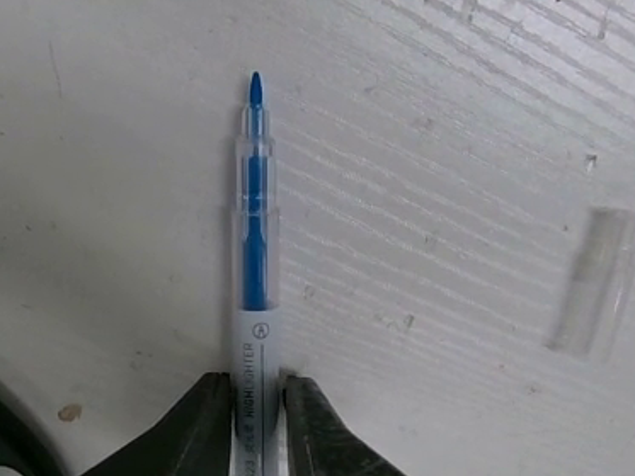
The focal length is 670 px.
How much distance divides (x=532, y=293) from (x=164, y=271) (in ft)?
0.263

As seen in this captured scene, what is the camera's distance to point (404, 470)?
15.5 cm

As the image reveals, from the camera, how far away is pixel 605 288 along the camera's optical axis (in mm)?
150

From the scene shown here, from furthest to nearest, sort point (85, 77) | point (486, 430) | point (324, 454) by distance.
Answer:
point (486, 430) → point (85, 77) → point (324, 454)

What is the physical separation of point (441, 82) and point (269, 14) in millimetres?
36

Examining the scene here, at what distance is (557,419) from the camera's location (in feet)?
0.512

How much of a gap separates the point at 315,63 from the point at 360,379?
0.068 meters

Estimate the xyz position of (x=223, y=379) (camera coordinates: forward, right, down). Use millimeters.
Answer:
(135, -19, 29)

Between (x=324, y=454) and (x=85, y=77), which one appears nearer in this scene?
(x=324, y=454)

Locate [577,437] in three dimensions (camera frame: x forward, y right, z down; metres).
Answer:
(0.158, 0.062, 0.048)

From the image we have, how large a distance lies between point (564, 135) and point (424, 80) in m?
0.031

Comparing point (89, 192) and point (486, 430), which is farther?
point (486, 430)

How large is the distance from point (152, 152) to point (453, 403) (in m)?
0.087

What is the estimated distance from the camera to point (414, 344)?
0.488 ft

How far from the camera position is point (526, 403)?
6.08 inches

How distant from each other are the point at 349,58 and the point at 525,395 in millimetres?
85

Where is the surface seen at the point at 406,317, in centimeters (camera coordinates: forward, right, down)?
(14.7, 1.9, 1.8)

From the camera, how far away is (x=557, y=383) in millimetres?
154

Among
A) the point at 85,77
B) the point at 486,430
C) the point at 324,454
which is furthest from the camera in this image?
the point at 486,430

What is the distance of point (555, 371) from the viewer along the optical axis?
0.503ft

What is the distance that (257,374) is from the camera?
0.145 metres

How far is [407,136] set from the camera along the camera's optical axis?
0.456ft
